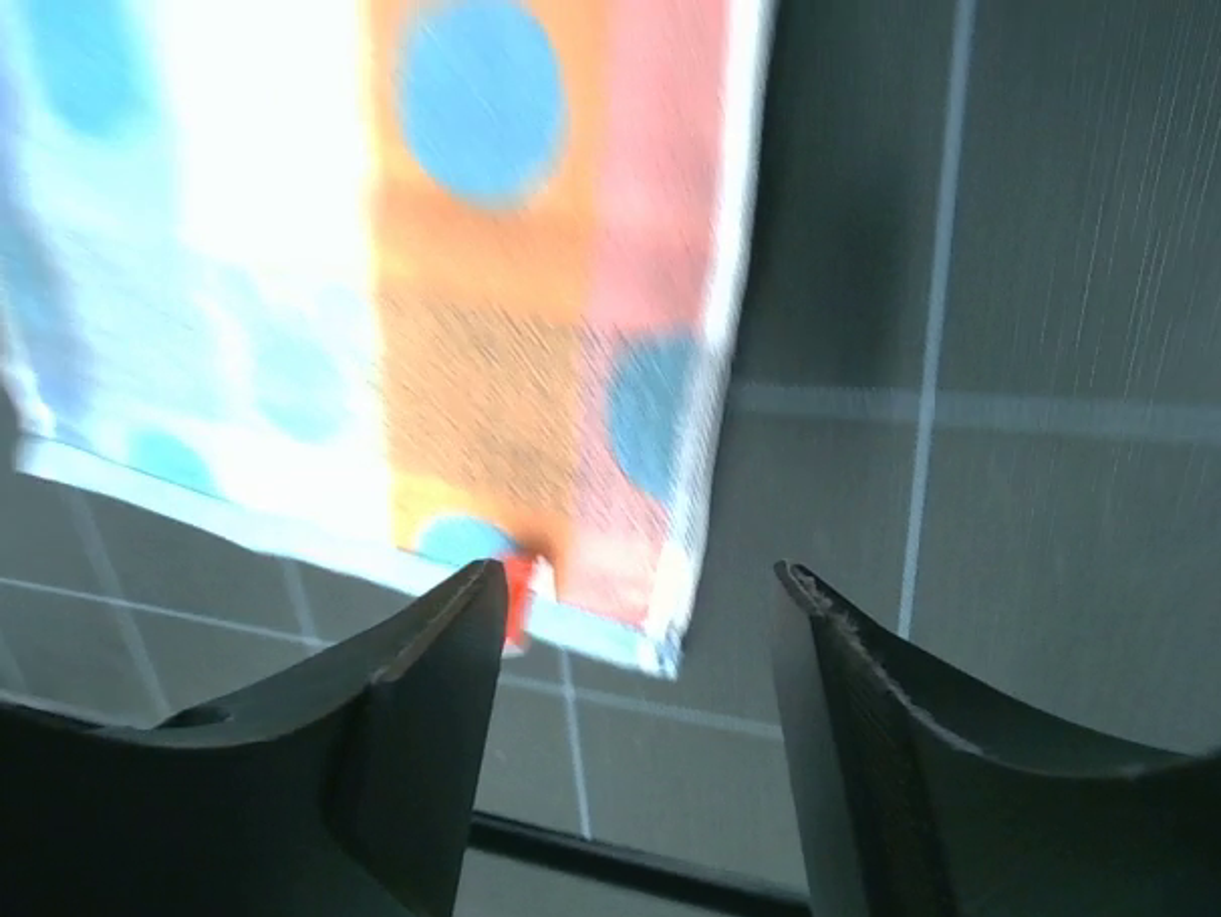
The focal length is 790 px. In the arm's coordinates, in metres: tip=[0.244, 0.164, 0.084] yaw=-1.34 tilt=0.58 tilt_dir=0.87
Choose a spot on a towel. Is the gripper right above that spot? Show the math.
Towel: pixel (373, 277)
Where the gripper would land: (734, 448)
Gap right in the image: about -0.101 m
Gap up in the image: about 0.040 m
Image right, in the arm's axes = (cos(yaw), sin(yaw)) = (cos(-1.34), sin(-1.34)) = (0.229, -0.973)
Image up, in the arm's axes = (-sin(yaw), cos(yaw)) = (0.973, 0.229)
Move = gap right * image right + gap up * image up = -0.101 * (0.229, -0.973) + 0.040 * (0.973, 0.229) = (0.016, 0.107) m
New position = tip + move = (0.244, 0.164) + (0.016, 0.107) = (0.260, 0.271) m
Length of the move = sqrt(0.016^2 + 0.107^2) = 0.108 m
Lined up (within 0.02 m)? 0.108 >= 0.02, so no
